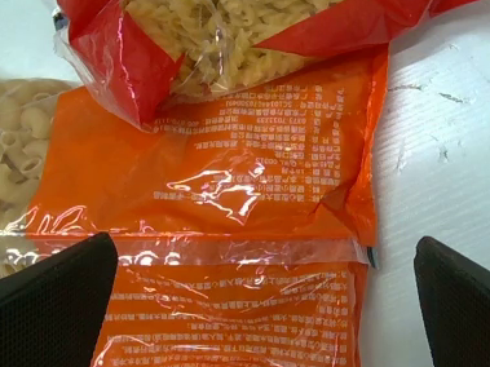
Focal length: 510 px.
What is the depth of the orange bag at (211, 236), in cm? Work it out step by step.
Actual size ≈ 14.4 cm
Endpoints: (30, 225), (360, 246)
Size in pixels = √((360 − 30)² + (246 − 225)²) = 331 px
Depth = focal length × actual size ÷ size in pixels = 510 × 14.4 ÷ 331 = 22.2 cm
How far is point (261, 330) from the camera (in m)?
0.222
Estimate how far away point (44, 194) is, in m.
0.223
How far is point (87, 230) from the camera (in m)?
0.216
